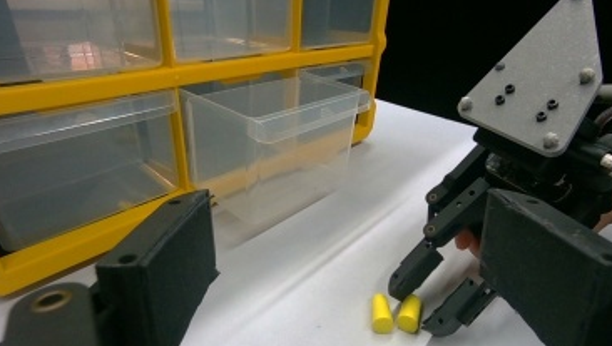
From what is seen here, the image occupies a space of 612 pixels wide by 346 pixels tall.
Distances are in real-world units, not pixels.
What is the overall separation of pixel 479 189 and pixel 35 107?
0.822 ft

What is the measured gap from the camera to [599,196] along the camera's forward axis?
177 mm

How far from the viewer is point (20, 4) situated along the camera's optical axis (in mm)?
192

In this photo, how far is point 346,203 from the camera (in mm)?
342

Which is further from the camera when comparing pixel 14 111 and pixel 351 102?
pixel 351 102

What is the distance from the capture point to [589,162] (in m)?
0.170

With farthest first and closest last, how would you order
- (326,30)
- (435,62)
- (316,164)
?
(435,62), (326,30), (316,164)

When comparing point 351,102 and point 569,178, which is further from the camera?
point 351,102

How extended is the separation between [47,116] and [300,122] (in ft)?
0.459

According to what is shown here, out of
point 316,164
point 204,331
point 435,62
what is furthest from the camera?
point 435,62

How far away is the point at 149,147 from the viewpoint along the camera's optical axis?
262 mm

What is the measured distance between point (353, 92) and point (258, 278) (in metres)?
0.151

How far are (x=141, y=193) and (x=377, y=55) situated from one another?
0.925 ft

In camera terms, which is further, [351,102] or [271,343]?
[351,102]

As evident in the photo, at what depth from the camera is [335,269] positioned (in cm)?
25.9

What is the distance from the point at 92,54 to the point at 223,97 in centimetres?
8.8

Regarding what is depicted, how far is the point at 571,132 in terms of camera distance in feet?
0.505

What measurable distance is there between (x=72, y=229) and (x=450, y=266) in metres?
0.267

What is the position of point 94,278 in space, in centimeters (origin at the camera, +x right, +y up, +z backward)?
(-13.7, -6.9, -23.8)

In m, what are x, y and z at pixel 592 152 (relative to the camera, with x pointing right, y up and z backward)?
(0.137, 0.010, -0.167)

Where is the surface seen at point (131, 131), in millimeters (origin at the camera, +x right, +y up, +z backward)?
(-116, 28, -247)

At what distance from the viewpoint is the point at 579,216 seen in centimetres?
17.8

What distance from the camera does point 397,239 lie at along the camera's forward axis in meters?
0.296
